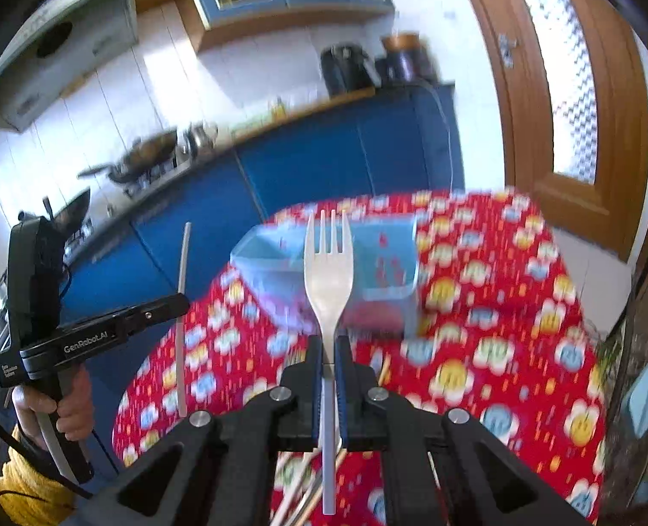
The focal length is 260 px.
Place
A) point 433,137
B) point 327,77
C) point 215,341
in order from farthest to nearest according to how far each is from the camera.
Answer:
point 433,137 → point 327,77 → point 215,341

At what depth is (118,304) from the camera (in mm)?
648

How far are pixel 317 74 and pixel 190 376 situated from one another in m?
1.539

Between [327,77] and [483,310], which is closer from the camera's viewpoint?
[483,310]

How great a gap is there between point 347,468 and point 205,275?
773mm

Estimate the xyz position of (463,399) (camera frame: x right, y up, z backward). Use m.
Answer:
(0.118, -0.114, -0.177)

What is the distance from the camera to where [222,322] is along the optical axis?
14.54 inches

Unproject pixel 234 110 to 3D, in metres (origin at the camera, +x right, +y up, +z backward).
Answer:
(-0.438, 0.758, -1.083)

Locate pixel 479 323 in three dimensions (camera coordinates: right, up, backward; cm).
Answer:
(17.0, -6.4, -24.5)

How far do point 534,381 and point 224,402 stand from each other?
320 mm

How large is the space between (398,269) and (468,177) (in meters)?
1.517

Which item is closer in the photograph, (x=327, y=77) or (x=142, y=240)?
(x=142, y=240)

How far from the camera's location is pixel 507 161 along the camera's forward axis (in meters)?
1.114

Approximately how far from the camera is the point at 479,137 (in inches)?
46.58

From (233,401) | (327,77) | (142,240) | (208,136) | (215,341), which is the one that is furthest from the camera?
(327,77)

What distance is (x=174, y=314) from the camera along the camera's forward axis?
7.01 inches

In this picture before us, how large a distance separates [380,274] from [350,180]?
2.586 ft

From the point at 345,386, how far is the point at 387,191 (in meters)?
1.142

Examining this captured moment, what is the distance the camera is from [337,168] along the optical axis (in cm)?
94.3

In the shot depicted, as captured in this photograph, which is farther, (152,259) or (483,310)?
(152,259)

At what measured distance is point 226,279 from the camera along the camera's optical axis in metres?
0.457

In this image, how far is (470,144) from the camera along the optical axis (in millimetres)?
1261

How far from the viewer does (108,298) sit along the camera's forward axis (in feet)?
2.043
